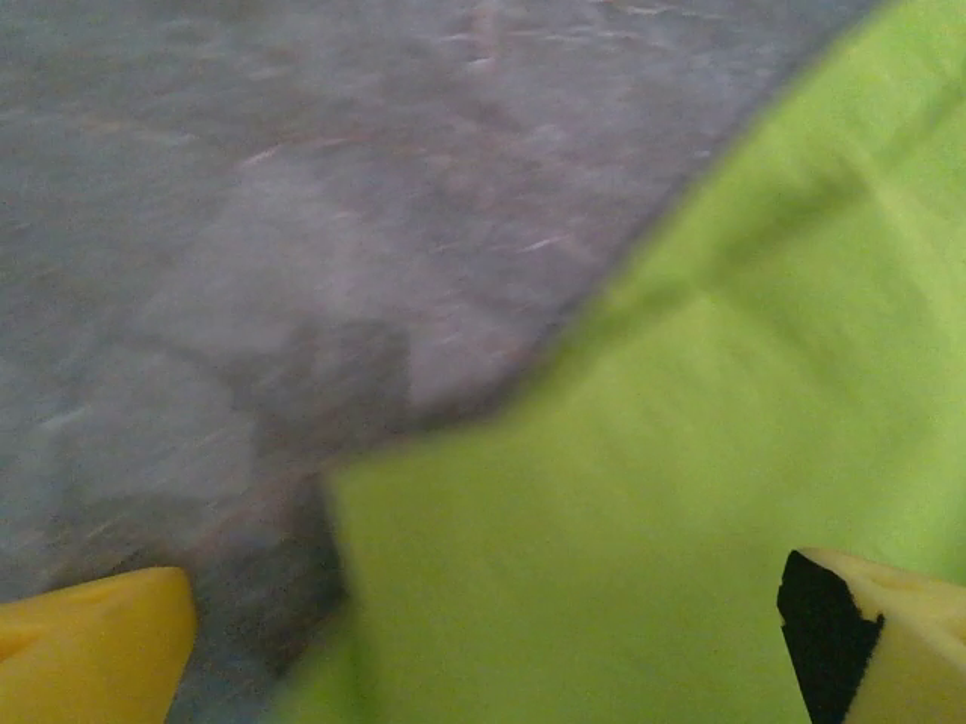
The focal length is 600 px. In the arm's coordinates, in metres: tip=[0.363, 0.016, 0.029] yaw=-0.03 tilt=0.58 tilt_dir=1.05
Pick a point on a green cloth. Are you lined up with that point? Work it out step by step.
Green cloth: at (568, 558)
Spot straight below the gripper: (457, 556)
Gap right in the image ≈ 0.022 m
Gap up in the image ≈ -0.002 m
Image right, in the arm's axes = (cos(yaw), sin(yaw)) = (cos(-0.03), sin(-0.03)) = (1.000, -0.030)
Image up, in the arm's axes = (-sin(yaw), cos(yaw)) = (0.030, 1.000)
Move = gap right × image right + gap up × image up = 0.022 × (1.000, -0.030) + (-0.002) × (0.030, 1.000) = (0.022, -0.003) m
New position = tip + move = (0.363, 0.016) + (0.022, -0.003) = (0.385, 0.013) m
Distance to move = √(0.022² + (-0.003)²) = 0.022 m
Lined up (within 0.02 m)? 0.022 ≥ 0.02, so no
